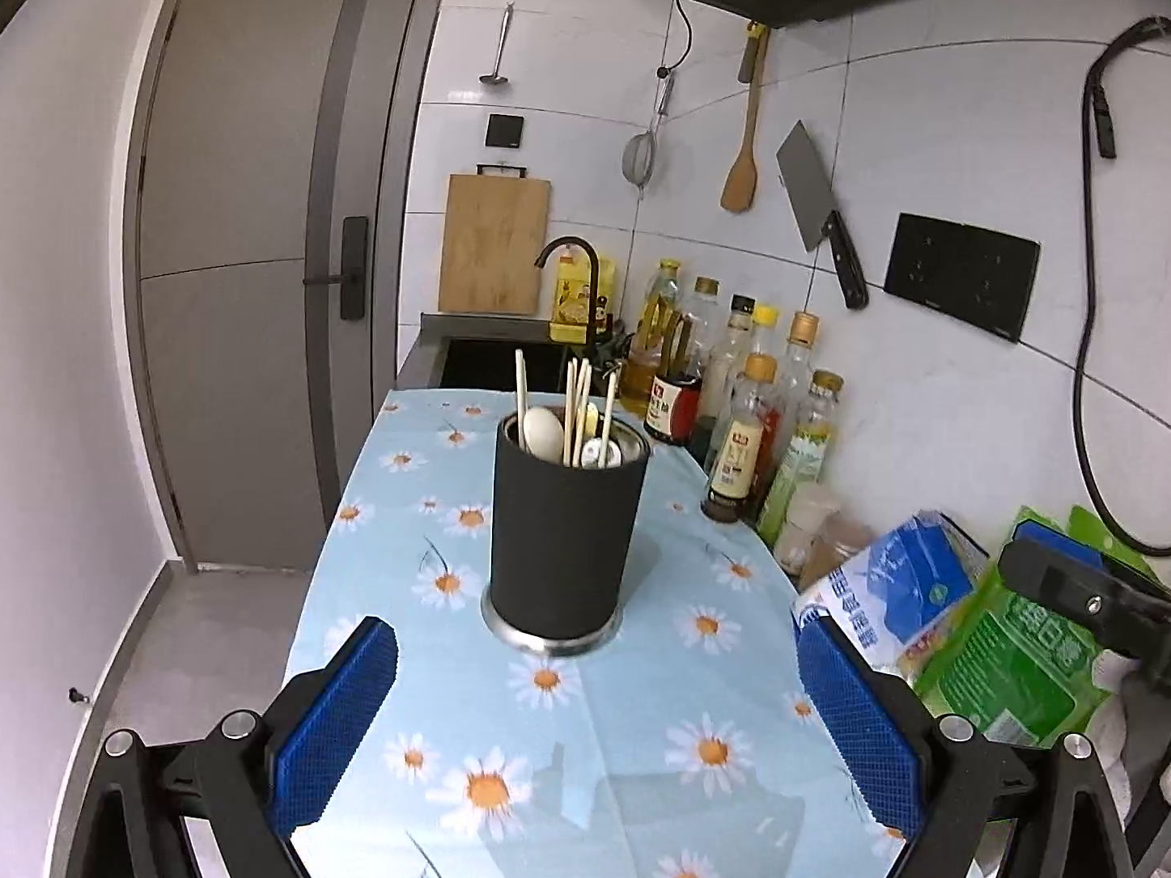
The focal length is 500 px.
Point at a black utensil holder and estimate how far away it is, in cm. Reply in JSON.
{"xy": [563, 538], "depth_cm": 32.7}
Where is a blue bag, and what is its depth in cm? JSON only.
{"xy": [899, 583], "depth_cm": 36.1}
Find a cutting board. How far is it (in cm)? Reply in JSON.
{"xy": [496, 244], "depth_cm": 113.4}
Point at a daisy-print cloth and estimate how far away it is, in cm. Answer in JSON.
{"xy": [600, 761], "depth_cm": 29.4}
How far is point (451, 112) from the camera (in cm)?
94.1
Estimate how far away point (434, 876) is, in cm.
20.2
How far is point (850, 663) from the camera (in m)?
0.088
